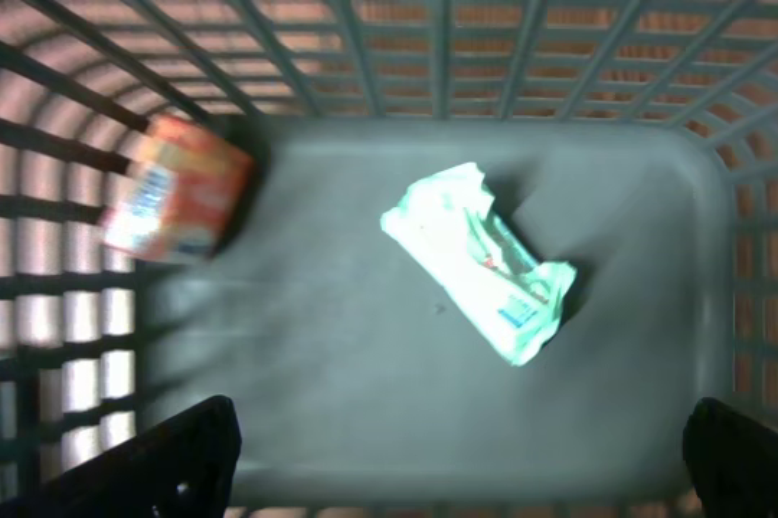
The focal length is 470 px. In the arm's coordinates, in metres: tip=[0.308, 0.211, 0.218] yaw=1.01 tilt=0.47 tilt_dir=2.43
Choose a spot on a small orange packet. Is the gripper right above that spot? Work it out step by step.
Small orange packet: at (164, 222)
Going straight down, the gripper lands at: (433, 317)
Error right in the picture ≈ -0.143 m
Error up in the picture ≈ 0.054 m
Picture right, in the arm's axes = (cos(yaw), sin(yaw)) = (cos(1.01), sin(1.01)) = (0.532, 0.847)
Picture up, in the arm's axes = (-sin(yaw), cos(yaw)) = (-0.847, 0.532)
Move = error right × picture right + error up × picture up = -0.143 × (0.532, 0.847) + 0.054 × (-0.847, 0.532) = (-0.122, -0.092) m
New position = tip + move = (0.308, 0.211) + (-0.122, -0.092) = (0.186, 0.119) m
Distance to move = √((-0.122)² + (-0.092)²) = 0.153 m
Lined up (within 0.02 m)? 0.153 ≥ 0.02, so no
